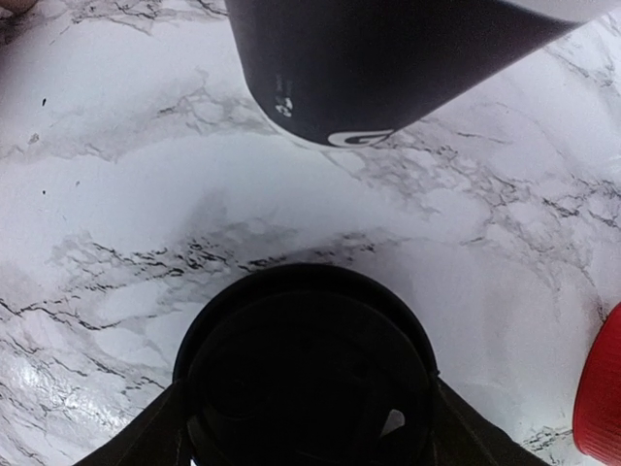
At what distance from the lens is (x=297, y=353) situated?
87mm

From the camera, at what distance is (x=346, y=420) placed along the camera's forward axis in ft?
0.264

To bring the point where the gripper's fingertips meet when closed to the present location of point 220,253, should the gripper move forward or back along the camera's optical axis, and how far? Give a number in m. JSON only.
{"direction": "forward", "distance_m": 0.018}

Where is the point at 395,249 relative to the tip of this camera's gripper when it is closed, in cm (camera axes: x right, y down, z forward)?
(3.3, -4.5, 2.5)

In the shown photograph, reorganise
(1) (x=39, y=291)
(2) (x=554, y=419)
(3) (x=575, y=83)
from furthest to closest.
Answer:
(3) (x=575, y=83) > (2) (x=554, y=419) > (1) (x=39, y=291)

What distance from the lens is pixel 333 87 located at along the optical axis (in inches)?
2.56

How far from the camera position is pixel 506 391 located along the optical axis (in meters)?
0.120

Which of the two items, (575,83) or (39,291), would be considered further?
(575,83)

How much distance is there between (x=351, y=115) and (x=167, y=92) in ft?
0.254

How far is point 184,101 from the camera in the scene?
115 mm

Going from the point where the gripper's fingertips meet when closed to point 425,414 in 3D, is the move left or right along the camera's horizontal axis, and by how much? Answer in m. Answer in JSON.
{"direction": "right", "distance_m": 0.033}

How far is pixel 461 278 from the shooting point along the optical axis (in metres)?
0.121

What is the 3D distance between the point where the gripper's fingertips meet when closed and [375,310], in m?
0.035

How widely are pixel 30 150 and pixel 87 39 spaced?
56 millimetres

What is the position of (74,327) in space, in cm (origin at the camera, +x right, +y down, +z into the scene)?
(-8.6, 3.6, 10.2)

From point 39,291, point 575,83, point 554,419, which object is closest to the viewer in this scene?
point 39,291

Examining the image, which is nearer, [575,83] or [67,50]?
[67,50]

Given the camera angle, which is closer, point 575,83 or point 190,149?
point 190,149

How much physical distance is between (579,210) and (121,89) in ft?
0.731

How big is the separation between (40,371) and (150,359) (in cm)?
5.4

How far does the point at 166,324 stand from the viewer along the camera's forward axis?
0.351 feet

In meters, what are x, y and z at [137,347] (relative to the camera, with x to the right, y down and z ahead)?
(-0.059, 0.042, 0.105)

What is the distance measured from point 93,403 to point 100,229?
6.8cm

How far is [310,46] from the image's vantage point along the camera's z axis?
53mm

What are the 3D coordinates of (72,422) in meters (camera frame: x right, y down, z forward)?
(-0.093, 0.078, 0.098)

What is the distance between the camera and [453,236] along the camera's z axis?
0.122 m

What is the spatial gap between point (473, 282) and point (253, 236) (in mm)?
88
